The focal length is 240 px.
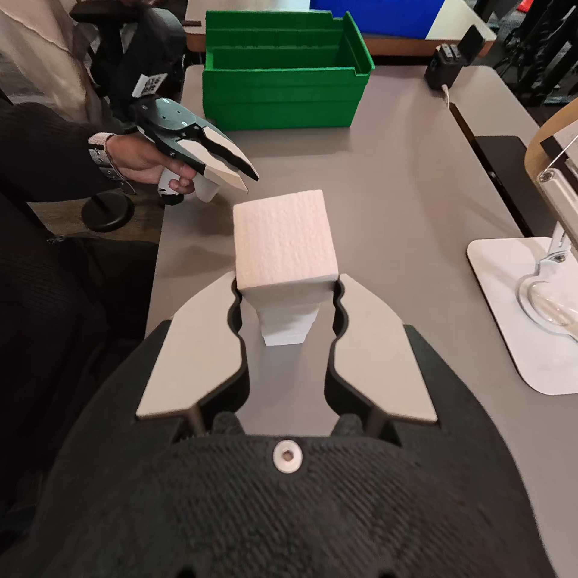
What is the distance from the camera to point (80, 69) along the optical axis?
792 mm

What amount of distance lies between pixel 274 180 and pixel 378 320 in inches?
15.43

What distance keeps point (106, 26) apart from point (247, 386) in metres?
1.139

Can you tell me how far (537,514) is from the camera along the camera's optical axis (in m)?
0.248

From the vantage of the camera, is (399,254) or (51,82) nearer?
(399,254)

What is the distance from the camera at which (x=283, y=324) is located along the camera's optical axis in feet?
0.638

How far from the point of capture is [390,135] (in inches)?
19.28

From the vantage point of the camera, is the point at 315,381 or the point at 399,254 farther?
the point at 399,254

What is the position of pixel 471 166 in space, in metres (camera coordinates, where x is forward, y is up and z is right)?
(0.461, 0.233, 0.347)

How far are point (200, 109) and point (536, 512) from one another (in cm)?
78.0

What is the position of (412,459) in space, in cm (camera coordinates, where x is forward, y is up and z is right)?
(5.1, -3.6, 2.6)

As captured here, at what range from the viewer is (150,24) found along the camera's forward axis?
8.74 inches

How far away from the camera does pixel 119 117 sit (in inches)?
11.66

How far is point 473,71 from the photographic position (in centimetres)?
60.5

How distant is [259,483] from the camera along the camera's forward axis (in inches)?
1.83

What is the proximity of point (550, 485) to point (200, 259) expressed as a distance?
490 millimetres

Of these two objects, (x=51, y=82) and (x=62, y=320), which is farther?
(x=51, y=82)

